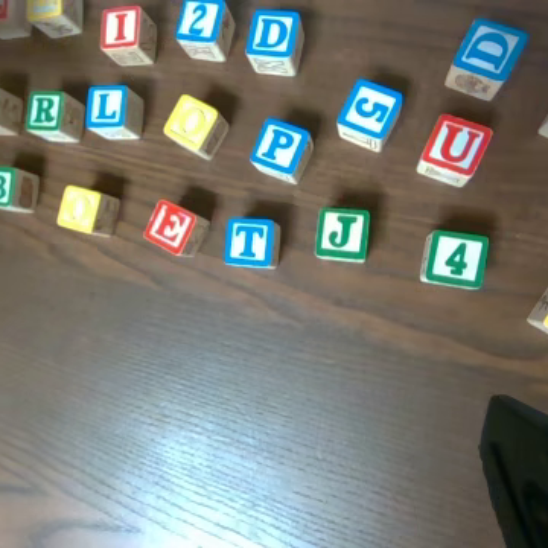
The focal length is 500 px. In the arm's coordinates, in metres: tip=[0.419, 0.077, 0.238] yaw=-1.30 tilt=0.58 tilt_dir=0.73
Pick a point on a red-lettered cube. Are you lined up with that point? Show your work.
Red-lettered cube: pixel (454, 151)
Going straight down, the gripper lands at: (317, 354)
Error right in the image ≈ 0.081 m
Error up in the image ≈ 0.120 m
Image right, in the arm's axes = (cos(yaw), sin(yaw)) = (cos(-1.30), sin(-1.30)) = (0.267, -0.964)
Image up, in the arm's axes = (-sin(yaw), cos(yaw)) = (0.964, 0.267)
Move = error right * image right + error up * image up = 0.081 * (0.267, -0.964) + 0.120 * (0.964, 0.267) = (0.137, -0.046) m
New position = tip + move = (0.419, 0.077) + (0.137, -0.046) = (0.556, 0.031) m
Distance to move = sqrt(0.137^2 + (-0.046)^2) = 0.145 m
Lined up (within 0.02 m)? 0.145 >= 0.02, so no
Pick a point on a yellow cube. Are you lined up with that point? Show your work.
Yellow cube: pixel (89, 207)
Going straight down, the gripper lands at: (317, 354)
Error right in the image ≈ -0.155 m
Error up in the image ≈ 0.100 m
Image right, in the arm's axes = (cos(yaw), sin(yaw)) = (cos(-1.30), sin(-1.30)) = (0.267, -0.964)
Image up, in the arm's axes = (-sin(yaw), cos(yaw)) = (0.964, 0.267)
Move = error right * image right + error up * image up = -0.155 * (0.267, -0.964) + 0.100 * (0.964, 0.267) = (0.055, 0.176) m
New position = tip + move = (0.419, 0.077) + (0.055, 0.176) = (0.474, 0.253) m
Distance to move = sqrt(0.055^2 + 0.176^2) = 0.184 m
Lined up (within 0.02 m)? 0.184 >= 0.02, so no
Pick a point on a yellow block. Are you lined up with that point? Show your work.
Yellow block: pixel (194, 116)
Going straight down, the gripper lands at: (317, 354)
Error right in the image ≈ -0.076 m
Error up in the image ≈ 0.157 m
Image right, in the arm's axes = (cos(yaw), sin(yaw)) = (cos(-1.30), sin(-1.30)) = (0.267, -0.964)
Image up, in the arm's axes = (-sin(yaw), cos(yaw)) = (0.964, 0.267)
Move = error right * image right + error up * image up = -0.076 * (0.267, -0.964) + 0.157 * (0.964, 0.267) = (0.131, 0.115) m
New position = tip + move = (0.419, 0.077) + (0.131, 0.115) = (0.550, 0.192) m
Distance to move = sqrt(0.131^2 + 0.115^2) = 0.174 m
Lined up (within 0.02 m)? 0.174 >= 0.02, so no
